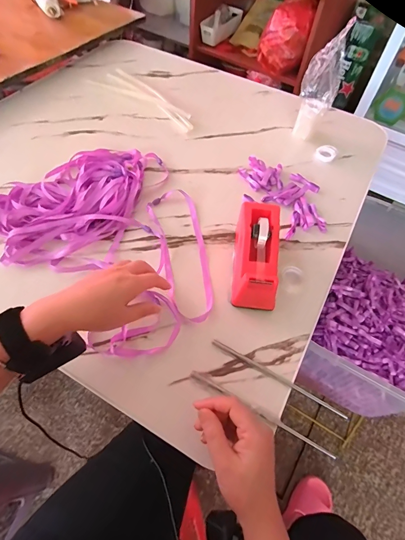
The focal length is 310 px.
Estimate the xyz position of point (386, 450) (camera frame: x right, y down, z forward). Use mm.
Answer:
(602, 592, 1008)

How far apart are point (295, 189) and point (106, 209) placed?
0.34 metres

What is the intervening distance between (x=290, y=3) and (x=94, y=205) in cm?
139.1

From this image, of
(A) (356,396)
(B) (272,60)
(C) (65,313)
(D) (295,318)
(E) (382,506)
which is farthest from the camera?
(B) (272,60)

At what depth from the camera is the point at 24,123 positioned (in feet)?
2.22

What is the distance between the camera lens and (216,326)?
0.42 metres

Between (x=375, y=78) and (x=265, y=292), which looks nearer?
(x=265, y=292)

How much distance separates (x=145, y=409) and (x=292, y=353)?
0.702 ft

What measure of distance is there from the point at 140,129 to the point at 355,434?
112.4cm

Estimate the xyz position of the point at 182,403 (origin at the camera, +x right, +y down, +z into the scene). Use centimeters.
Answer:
(-2.7, 18.4, 42.3)

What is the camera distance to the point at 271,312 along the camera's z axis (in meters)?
0.45

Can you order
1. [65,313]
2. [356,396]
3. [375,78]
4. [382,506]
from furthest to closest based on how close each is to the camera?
[375,78]
[382,506]
[356,396]
[65,313]

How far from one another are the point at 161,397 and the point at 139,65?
2.724 feet

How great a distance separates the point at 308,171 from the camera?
63.3cm

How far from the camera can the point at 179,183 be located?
0.58 m

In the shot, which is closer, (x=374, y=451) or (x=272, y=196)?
(x=272, y=196)

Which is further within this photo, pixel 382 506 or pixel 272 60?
pixel 272 60

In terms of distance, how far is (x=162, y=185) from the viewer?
1.890 ft

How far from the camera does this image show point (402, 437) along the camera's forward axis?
3.386 feet

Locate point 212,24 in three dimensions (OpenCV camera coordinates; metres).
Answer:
(0.052, -1.267, 1.591)

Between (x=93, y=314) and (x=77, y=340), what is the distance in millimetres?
51

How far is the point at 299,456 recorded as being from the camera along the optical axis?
971 millimetres

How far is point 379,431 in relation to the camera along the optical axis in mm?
1038
